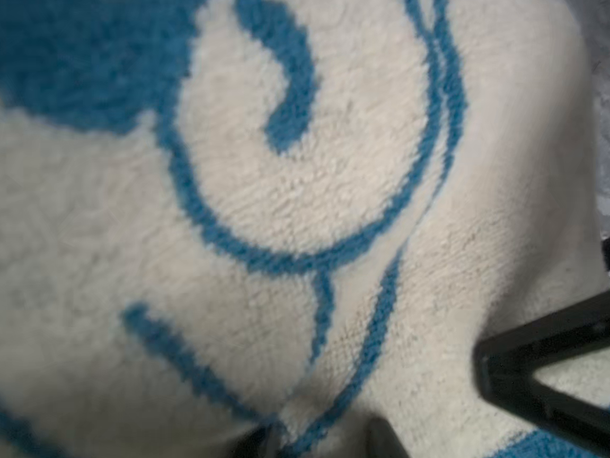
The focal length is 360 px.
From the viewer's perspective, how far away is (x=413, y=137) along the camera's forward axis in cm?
7.8

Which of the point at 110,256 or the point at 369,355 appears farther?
the point at 369,355

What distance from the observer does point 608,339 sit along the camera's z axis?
0.280ft

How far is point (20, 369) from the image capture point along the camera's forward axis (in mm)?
67

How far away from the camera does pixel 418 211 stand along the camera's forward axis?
8.6 cm

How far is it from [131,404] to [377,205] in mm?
64

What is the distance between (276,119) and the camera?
0.215 feet

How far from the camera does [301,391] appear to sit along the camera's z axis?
8.9 centimetres

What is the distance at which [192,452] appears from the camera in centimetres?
8.0

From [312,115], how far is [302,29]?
14 millimetres

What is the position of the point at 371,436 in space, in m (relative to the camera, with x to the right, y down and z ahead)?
(0.016, 0.046, 0.082)

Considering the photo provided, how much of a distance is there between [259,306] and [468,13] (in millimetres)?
76

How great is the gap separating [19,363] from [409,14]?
0.319ft

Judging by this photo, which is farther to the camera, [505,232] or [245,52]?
[505,232]

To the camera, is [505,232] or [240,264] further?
[505,232]

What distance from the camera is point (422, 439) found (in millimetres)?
97

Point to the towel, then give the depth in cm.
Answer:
(303, 156), 6.8 cm

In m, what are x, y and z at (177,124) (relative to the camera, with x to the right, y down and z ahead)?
(-0.021, -0.016, 0.061)
